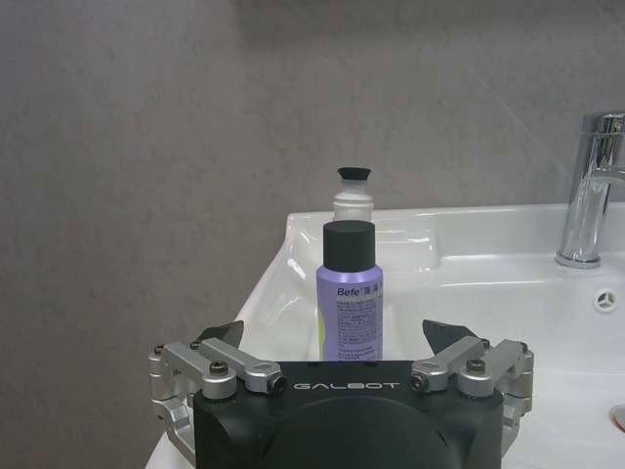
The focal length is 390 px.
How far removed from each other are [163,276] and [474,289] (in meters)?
0.483

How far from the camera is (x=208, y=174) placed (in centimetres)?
58.8

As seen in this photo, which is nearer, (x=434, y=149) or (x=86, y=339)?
(x=434, y=149)

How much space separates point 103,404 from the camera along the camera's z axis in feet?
2.373

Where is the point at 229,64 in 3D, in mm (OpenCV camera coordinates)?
(-124, -251, 544)

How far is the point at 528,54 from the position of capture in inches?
19.87

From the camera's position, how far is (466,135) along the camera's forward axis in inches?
21.17

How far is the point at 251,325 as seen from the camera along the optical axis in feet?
0.972

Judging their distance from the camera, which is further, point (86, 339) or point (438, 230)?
point (86, 339)

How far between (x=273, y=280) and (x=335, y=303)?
161 millimetres

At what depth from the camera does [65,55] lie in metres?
0.562

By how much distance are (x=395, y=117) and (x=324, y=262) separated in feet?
1.196

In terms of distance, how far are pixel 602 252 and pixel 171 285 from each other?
0.661 m

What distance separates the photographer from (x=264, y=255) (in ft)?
2.011

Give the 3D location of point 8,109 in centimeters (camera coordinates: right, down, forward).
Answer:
(-48.3, -20.4, 59.0)

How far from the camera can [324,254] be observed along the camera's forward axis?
247mm

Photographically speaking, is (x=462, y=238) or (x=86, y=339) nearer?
(x=462, y=238)

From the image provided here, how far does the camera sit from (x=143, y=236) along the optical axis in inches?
24.60

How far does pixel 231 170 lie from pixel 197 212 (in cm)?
8.9

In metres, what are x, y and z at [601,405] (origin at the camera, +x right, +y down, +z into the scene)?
(0.317, 0.183, 0.418)

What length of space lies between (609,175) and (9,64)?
83.9cm
